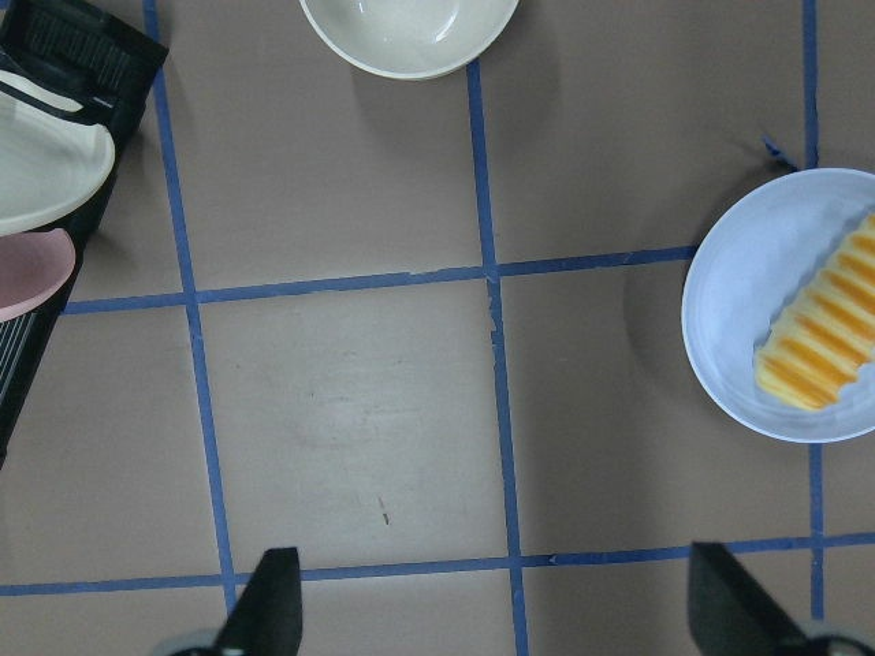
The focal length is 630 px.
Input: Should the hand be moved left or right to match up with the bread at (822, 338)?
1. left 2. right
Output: 2
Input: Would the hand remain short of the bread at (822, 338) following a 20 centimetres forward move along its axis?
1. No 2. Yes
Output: 2
